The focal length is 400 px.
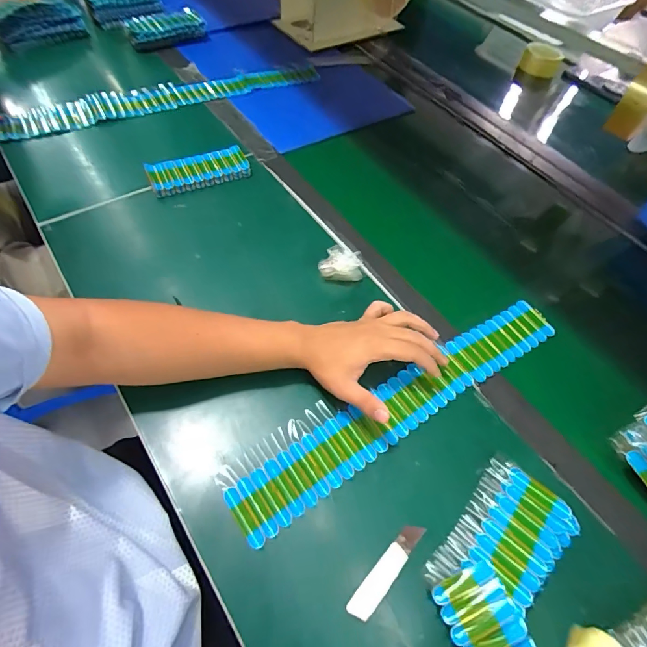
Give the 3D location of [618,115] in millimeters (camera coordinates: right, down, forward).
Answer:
(485, -341, 662)

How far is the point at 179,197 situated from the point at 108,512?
444mm

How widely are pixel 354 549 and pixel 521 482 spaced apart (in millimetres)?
188

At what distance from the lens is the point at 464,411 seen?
47.1 centimetres

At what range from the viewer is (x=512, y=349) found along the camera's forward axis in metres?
0.527

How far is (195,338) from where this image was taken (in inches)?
16.38

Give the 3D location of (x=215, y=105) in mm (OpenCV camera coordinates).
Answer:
(-203, -410, 756)

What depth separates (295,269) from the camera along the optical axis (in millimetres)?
617

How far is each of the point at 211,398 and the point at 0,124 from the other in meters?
0.637

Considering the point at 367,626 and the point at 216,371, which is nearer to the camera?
the point at 367,626

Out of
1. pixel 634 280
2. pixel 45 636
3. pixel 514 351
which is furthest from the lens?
pixel 634 280

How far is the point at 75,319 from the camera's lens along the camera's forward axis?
0.364 m

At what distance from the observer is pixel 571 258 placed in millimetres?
833

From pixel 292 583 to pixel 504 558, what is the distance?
0.201m

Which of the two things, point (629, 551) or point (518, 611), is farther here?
point (629, 551)

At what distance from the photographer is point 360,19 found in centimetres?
90.0

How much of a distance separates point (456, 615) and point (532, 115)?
1179 millimetres

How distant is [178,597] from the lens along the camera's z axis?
0.399 m

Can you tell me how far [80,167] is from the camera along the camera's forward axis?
0.736 m

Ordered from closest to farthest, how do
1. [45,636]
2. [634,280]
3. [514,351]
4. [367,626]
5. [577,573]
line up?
[45,636]
[367,626]
[577,573]
[514,351]
[634,280]

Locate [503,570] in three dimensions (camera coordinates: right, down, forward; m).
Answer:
(0.169, 0.231, 0.376)

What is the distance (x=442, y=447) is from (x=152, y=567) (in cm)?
32.5

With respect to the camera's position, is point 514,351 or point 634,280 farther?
point 634,280
